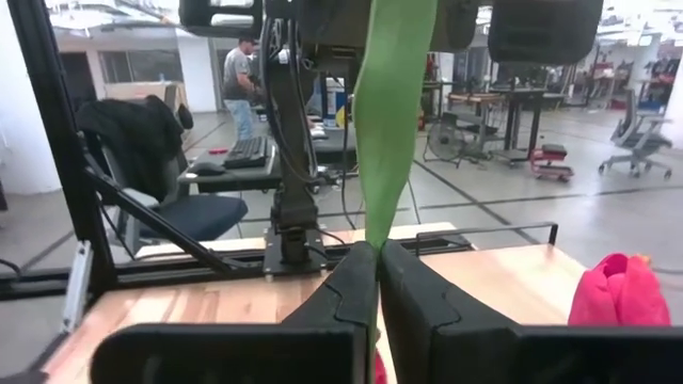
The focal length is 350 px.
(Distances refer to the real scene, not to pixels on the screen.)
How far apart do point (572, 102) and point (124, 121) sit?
17.164 feet

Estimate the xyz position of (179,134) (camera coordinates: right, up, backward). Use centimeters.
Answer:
(-89.6, 32.3, -190.1)

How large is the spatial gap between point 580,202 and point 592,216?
0.34 metres

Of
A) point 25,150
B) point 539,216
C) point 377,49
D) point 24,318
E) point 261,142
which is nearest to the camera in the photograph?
point 377,49

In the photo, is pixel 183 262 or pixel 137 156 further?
pixel 137 156

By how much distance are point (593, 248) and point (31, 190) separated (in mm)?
5228

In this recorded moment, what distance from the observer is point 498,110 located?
4712 mm

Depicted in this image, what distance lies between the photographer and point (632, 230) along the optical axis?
2654 millimetres

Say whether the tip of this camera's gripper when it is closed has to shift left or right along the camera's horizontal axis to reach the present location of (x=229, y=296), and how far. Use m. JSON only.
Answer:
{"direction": "left", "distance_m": 0.216}

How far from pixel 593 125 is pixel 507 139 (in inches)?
47.95

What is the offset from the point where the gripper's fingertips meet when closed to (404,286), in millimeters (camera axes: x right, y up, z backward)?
(3, -2, 33)

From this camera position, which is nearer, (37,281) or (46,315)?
(46,315)

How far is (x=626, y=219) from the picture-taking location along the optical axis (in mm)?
2855

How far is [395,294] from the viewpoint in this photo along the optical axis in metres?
0.08

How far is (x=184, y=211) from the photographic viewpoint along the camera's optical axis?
1.79 m

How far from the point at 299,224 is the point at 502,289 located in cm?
39.3

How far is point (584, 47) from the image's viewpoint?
0.15 meters

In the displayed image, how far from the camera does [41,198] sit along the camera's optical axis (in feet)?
11.88

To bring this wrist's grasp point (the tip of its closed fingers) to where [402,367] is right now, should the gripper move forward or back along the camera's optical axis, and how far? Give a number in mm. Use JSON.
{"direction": "back", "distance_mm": 30}

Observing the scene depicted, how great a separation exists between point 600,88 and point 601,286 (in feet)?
18.68

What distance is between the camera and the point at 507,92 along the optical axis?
4.33 meters

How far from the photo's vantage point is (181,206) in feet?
6.08

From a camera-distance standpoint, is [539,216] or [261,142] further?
[539,216]

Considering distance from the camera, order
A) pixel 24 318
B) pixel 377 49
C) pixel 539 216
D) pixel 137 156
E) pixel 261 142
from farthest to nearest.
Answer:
pixel 539 216
pixel 137 156
pixel 261 142
pixel 24 318
pixel 377 49

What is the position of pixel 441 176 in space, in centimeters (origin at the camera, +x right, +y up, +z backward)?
(115.1, 19.9, -404.9)

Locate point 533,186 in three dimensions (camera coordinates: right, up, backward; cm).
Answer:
(202.3, 7.9, -366.5)

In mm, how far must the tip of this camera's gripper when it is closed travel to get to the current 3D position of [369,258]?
19
